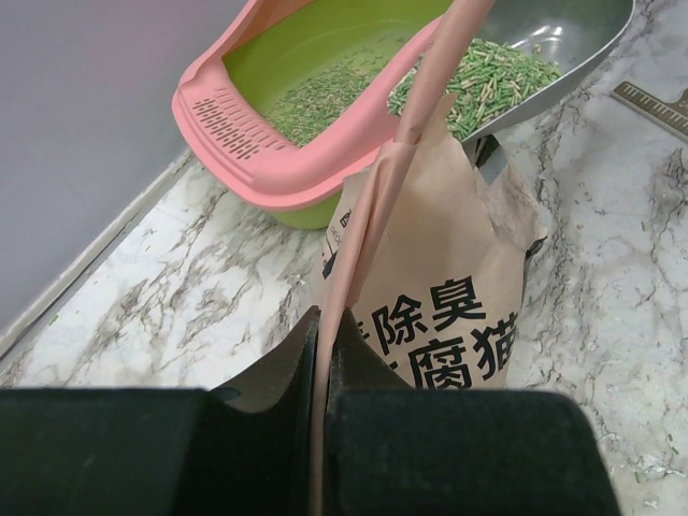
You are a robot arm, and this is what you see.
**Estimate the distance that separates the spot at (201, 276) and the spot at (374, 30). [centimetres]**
41.0 centimetres

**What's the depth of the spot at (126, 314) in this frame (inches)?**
17.4 inches

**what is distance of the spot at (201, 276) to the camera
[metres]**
0.447 metres

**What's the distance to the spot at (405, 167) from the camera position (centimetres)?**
10.7 centimetres

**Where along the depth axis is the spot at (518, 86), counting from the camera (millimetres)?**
226 millimetres

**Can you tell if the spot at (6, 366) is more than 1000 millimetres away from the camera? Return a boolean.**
False

